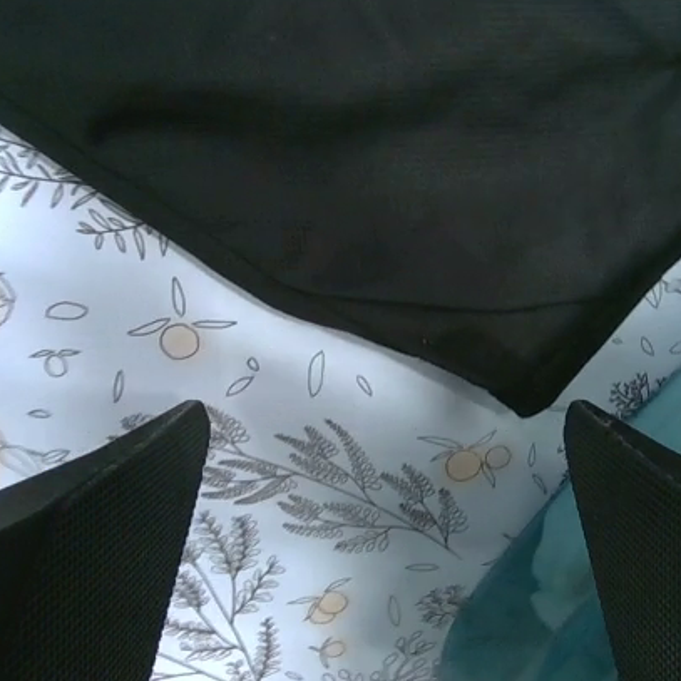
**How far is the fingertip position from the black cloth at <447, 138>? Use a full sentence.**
Distance from the claw tips to the black cloth at <447, 138> is estimated at 6.5 cm.

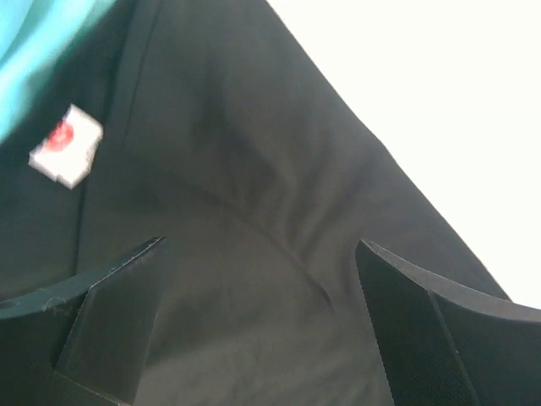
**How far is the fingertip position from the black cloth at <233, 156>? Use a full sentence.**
Distance from the claw tips to the black cloth at <233, 156> is estimated at 5.8 cm.

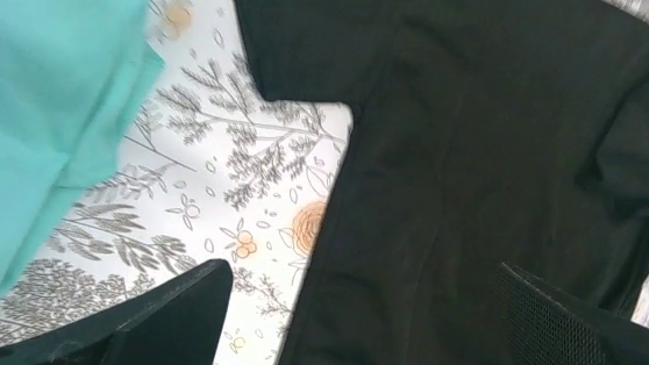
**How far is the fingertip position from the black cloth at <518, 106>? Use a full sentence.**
Distance from the claw tips to the black cloth at <518, 106> is estimated at 28.9 cm.

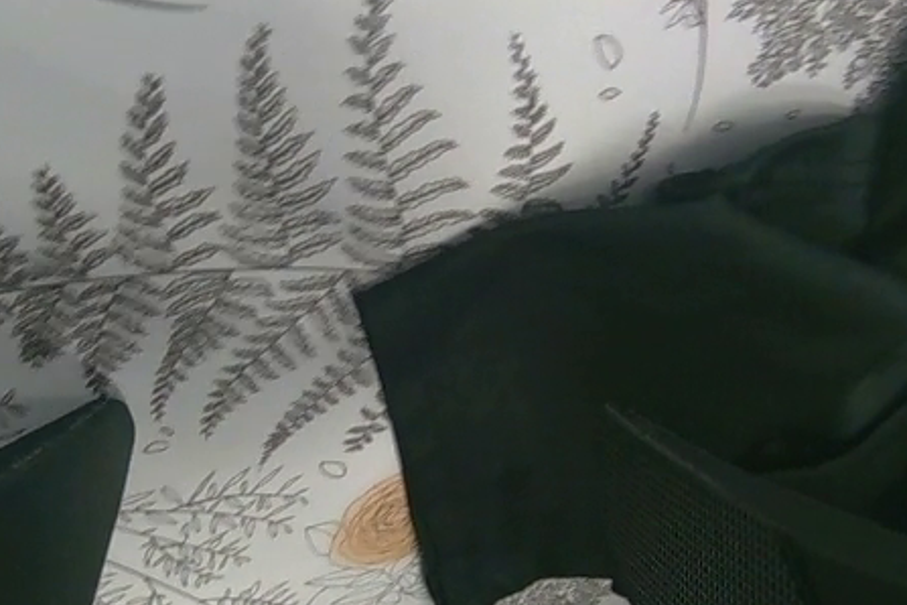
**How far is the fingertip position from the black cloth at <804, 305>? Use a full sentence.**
Distance from the claw tips to the black cloth at <804, 305> is estimated at 12.0 cm.

